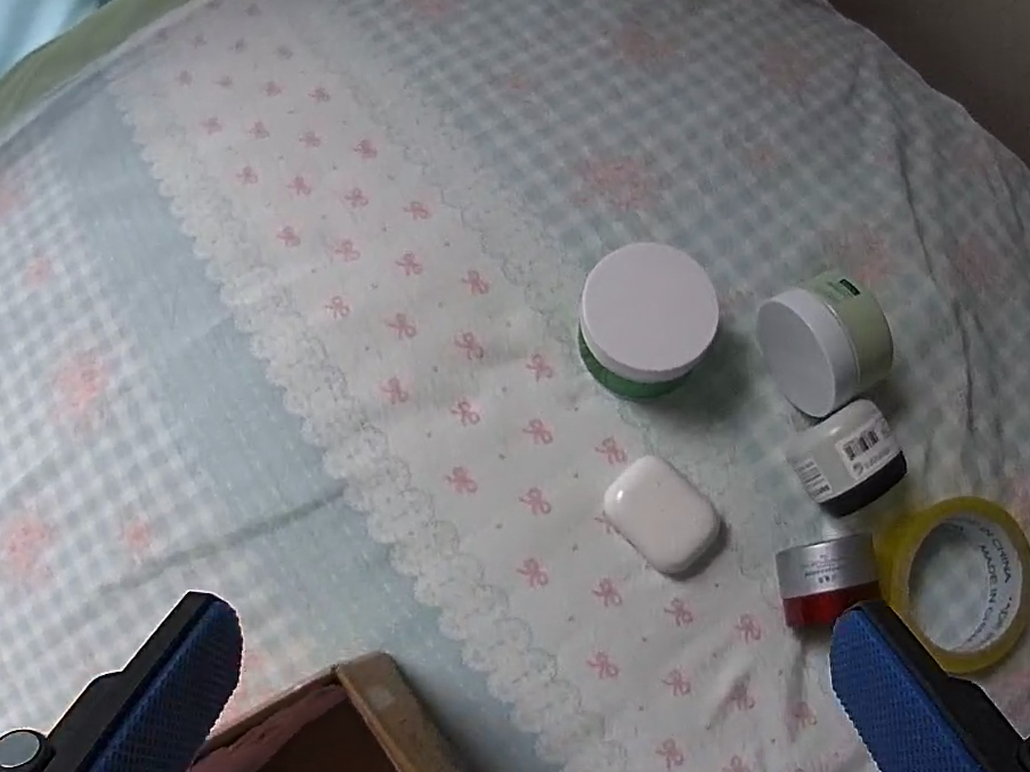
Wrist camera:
If the cardboard box at 351,747 were nudged toward the picture's centre line, which way would it travel, right or left?
=> Right
If a finger tracing straight across the picture must touch the yellow tape roll before the white lid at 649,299, does it start from the right or left?
=> Right
Would you be wrong to say the yellow tape roll is in neither the centre nor the left of the picture?
=> No
